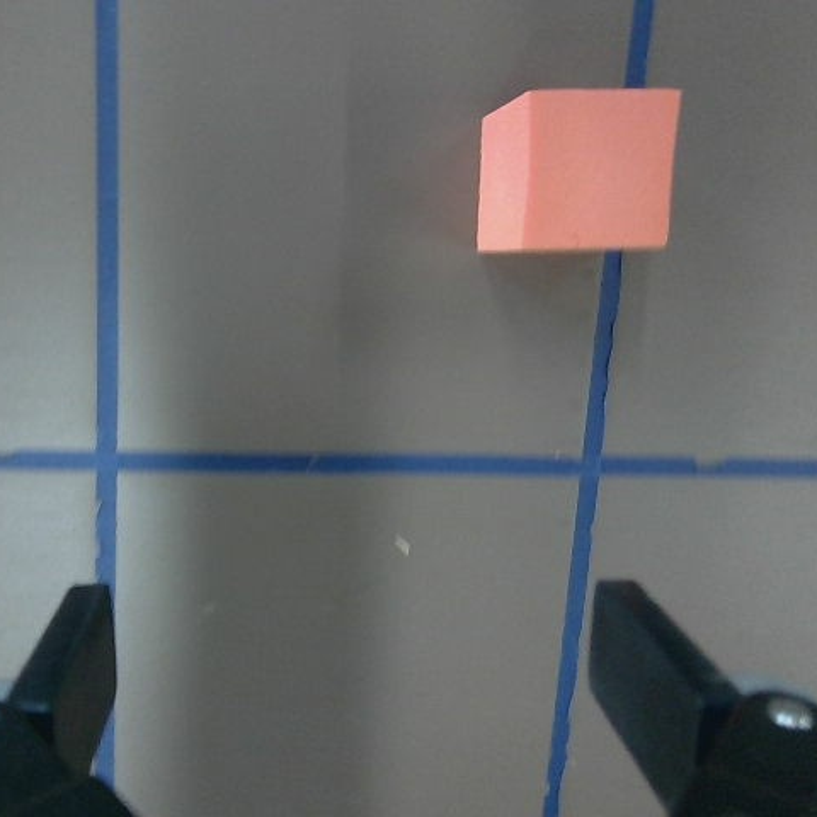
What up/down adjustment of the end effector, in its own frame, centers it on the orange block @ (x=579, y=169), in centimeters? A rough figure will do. In gripper coordinates, the vertical correction needed to align with the orange block @ (x=579, y=169) is 10 cm up.
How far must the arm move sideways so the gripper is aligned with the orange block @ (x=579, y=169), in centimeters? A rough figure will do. The lateral offset of the orange block @ (x=579, y=169) from the gripper fingertips is 10 cm to the right.
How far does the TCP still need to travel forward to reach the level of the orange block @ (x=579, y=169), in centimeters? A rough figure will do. Moving straight along its axis, the tool tip reaches the level of the orange block @ (x=579, y=169) after 18 cm.
